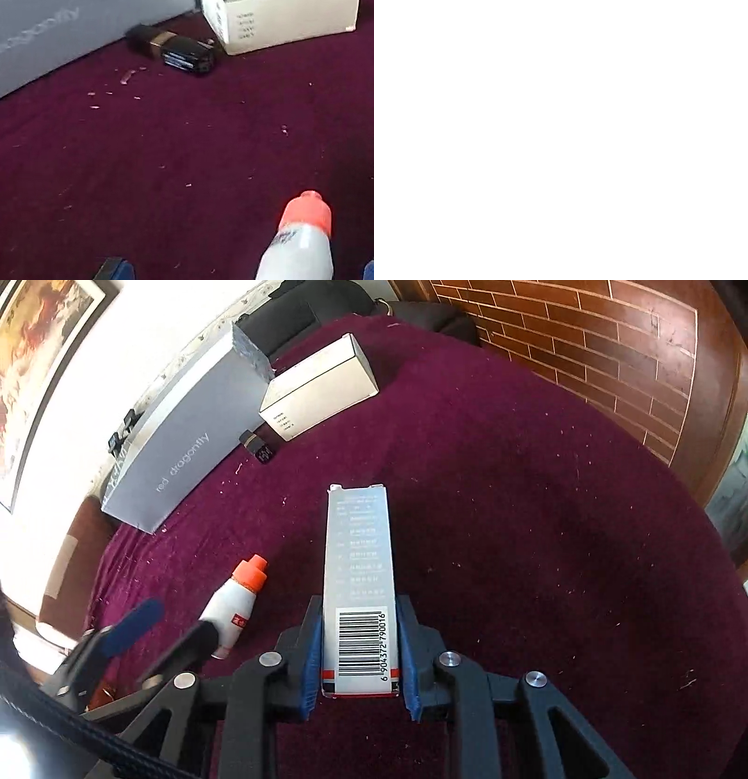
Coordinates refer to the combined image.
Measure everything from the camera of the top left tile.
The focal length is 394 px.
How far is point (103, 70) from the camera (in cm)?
25.9
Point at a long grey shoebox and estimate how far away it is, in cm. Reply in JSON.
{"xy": [6, 12], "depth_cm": 20.3}
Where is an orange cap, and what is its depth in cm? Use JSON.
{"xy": [308, 214], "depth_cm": 14.8}
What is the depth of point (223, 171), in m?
0.192
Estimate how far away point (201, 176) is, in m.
0.191
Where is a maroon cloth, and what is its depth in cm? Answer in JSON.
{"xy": [51, 217], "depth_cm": 17.9}
